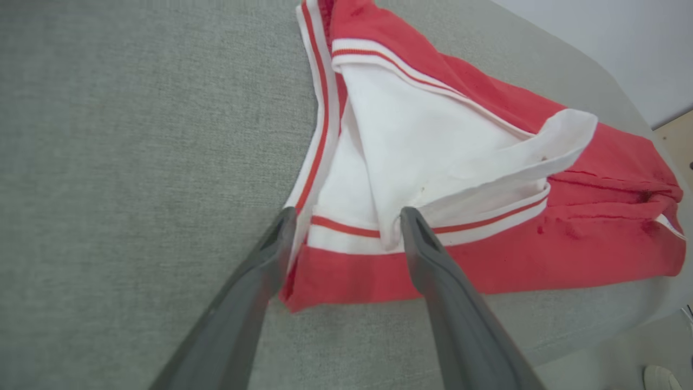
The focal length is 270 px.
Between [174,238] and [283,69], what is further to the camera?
[283,69]

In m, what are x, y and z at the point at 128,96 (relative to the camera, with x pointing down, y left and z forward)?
(-0.039, 0.093, 0.109)

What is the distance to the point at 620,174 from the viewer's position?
24.2cm

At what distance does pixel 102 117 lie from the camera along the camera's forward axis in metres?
0.103

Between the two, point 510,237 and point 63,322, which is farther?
point 510,237

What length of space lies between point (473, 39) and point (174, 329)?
30.3cm

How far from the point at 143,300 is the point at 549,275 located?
8.57 inches

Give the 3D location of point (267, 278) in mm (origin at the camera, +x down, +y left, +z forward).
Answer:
(26, 23, 76)

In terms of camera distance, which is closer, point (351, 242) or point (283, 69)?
point (351, 242)

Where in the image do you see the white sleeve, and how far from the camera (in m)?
(422, 141), 0.132 m

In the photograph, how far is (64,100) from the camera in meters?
0.100

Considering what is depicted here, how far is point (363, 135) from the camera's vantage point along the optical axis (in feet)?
0.395

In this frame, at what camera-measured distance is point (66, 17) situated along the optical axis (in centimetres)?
11.2

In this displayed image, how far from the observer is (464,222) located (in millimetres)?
139

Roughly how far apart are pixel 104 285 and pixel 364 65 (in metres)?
0.136

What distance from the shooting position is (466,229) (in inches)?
5.47

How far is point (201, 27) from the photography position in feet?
0.440

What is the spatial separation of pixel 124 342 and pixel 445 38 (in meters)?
0.276
